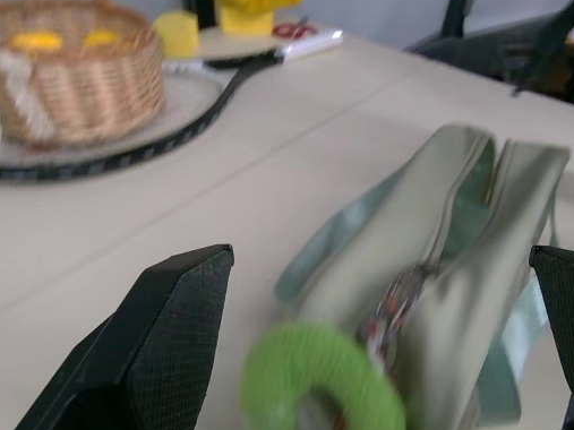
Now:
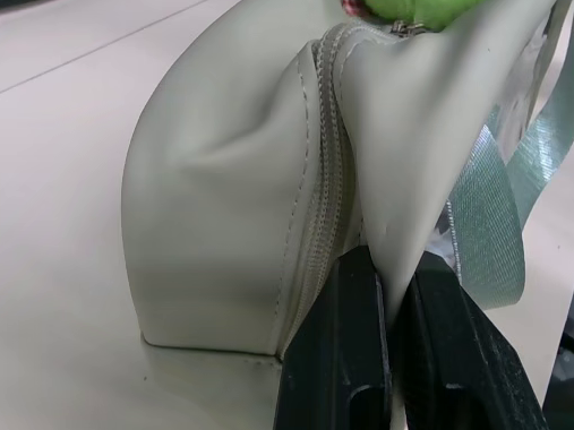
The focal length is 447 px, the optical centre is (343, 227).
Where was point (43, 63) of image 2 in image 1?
[165, 212]
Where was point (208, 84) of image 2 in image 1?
[326, 287]
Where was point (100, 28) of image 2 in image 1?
[202, 181]
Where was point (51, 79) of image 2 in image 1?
[171, 225]
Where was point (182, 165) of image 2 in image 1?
hidden
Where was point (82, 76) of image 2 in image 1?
[192, 222]
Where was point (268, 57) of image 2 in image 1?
[356, 266]
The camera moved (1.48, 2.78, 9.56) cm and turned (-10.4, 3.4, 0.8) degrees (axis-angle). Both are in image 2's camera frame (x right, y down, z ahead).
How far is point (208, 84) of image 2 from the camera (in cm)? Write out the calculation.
Same point in image 1: (326, 287)
Lens distortion: small
With the camera's turn undone = (326, 287) rotated by (10.4, -3.4, -0.8) degrees = (300, 206)
Parallax in y = 206 - 84 = 122 px
Pixels from centre = 206 - 227 = -21 px
Depth = (focal length * move down - pixels from centre * move ahead) / parallax = (447 * 2.78 - (-21) * 9.56) / 122 = (1242.66 - (-200.76)) / 122 = 1443.42 / 122 = 11.8 cm
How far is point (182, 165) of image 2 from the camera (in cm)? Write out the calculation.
Same point in image 1: hidden, so can't triangulate
Depth by eye ~ 10.7 cm
